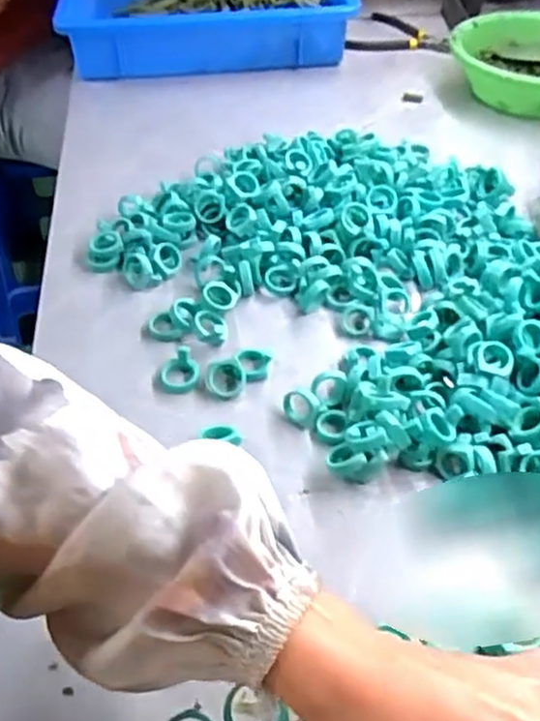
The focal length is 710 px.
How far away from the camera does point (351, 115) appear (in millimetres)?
813

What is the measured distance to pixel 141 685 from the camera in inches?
11.34

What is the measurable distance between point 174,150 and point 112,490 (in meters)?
0.586

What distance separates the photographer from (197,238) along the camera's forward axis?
65.1cm

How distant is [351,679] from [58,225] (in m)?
0.529

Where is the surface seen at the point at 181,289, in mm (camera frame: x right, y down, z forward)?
(-77, -61, 616)

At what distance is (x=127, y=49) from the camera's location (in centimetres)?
90.1

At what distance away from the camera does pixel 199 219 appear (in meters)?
0.650

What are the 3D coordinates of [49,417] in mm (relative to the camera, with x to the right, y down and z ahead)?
(-90, 23, 290)

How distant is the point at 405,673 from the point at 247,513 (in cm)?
8.2

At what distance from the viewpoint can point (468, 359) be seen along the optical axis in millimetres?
504

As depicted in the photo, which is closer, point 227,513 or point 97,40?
point 227,513

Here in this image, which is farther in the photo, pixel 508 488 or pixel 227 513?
pixel 508 488

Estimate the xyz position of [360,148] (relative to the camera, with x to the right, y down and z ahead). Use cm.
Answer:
(9.0, -21.2, 71.0)

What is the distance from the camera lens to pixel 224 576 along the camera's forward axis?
261 millimetres

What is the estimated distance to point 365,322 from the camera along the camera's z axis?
57.1 centimetres

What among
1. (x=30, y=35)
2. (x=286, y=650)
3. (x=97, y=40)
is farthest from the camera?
(x=30, y=35)

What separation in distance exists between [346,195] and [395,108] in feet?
0.860

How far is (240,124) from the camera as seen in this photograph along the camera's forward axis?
0.817 metres

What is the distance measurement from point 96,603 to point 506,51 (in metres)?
0.834

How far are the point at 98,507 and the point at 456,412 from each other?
27.3 cm

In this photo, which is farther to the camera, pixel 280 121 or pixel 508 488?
pixel 280 121

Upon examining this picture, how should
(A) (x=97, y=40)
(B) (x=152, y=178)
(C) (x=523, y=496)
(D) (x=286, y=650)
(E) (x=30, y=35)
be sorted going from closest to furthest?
1. (D) (x=286, y=650)
2. (C) (x=523, y=496)
3. (B) (x=152, y=178)
4. (A) (x=97, y=40)
5. (E) (x=30, y=35)
